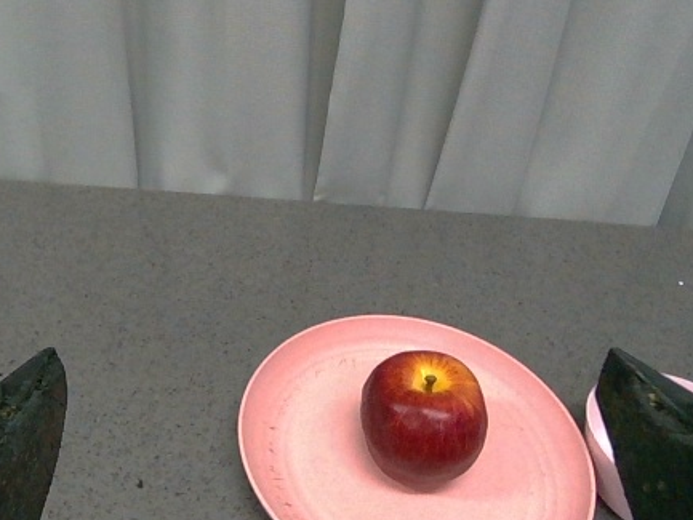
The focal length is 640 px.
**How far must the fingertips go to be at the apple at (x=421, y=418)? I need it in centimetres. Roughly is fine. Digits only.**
29

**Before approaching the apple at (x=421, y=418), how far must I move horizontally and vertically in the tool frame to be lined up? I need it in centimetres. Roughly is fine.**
right: 8, down: 20

